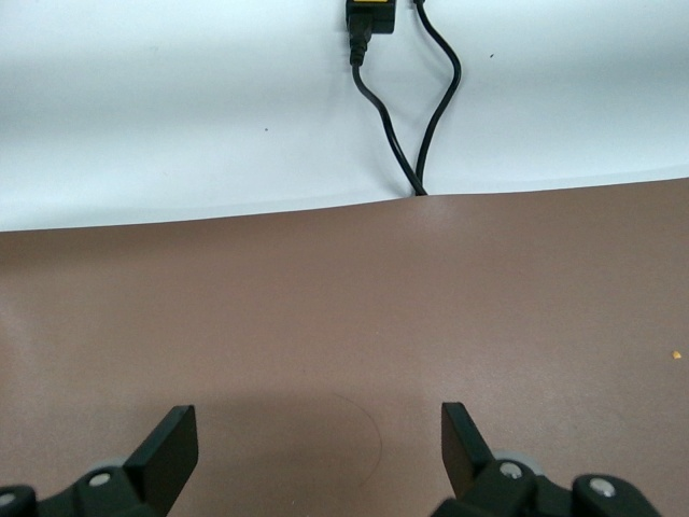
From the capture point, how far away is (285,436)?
0.26 metres

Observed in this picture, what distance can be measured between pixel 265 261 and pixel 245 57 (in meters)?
0.20

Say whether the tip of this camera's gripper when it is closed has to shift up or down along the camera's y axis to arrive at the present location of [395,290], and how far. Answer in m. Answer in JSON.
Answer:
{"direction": "up", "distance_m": 0.039}

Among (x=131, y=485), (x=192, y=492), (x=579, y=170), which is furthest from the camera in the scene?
(x=579, y=170)

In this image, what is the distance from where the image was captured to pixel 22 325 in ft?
0.99

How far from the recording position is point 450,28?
1.208 feet

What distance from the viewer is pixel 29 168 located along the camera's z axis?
36.7 centimetres

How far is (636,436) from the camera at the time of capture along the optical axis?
0.820 feet

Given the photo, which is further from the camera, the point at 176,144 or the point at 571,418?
the point at 176,144

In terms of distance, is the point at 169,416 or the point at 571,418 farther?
the point at 571,418

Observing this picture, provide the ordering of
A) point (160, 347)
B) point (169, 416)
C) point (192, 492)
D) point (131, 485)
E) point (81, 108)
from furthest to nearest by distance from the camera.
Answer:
point (81, 108) > point (160, 347) > point (192, 492) > point (169, 416) > point (131, 485)

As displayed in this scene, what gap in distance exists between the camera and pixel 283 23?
372 mm

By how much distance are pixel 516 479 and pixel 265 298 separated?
0.730 ft

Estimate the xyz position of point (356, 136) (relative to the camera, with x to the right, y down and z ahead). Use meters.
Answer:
(0.008, -0.108, 0.362)

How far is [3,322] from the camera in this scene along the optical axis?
305 mm

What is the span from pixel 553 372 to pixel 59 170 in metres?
0.43

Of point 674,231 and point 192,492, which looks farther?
point 674,231

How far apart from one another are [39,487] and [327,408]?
18.9cm

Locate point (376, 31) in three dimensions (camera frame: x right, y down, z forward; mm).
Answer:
(26, -203, 369)

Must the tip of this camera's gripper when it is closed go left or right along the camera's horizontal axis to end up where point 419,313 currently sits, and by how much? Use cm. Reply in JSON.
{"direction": "right", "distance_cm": 6.0}

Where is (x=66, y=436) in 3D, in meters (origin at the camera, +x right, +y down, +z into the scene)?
(-0.186, 0.117, 0.273)

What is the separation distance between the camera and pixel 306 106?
0.37 meters

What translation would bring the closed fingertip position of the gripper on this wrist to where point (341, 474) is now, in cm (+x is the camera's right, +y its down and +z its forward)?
(0.7, 7.2, 9.0)

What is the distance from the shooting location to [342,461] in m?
0.26

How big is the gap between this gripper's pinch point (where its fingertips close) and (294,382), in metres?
0.12

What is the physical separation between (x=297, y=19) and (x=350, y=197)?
0.17 m

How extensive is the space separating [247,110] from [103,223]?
0.517 feet
